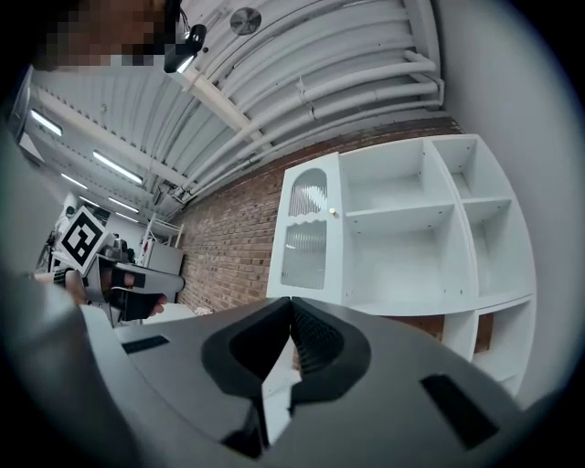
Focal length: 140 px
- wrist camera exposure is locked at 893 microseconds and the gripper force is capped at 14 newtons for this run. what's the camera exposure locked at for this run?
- the exposure is locked at 893 microseconds.
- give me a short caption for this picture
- gripper facing a white cabinet by a brick wall
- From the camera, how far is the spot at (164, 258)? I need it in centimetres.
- Roughly 156.9 cm
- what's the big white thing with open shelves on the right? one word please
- cabinet
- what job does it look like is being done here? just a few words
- opening or closing a cabinet door
